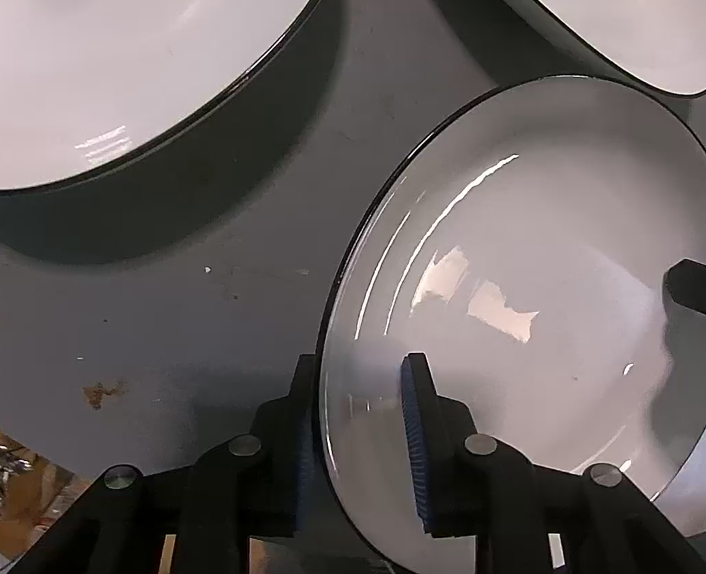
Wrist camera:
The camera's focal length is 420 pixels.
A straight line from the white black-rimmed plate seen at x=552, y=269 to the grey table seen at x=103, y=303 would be 13.7cm long.
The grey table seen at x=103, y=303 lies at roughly 10.8cm from the camera.
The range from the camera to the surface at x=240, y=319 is 11.6cm.
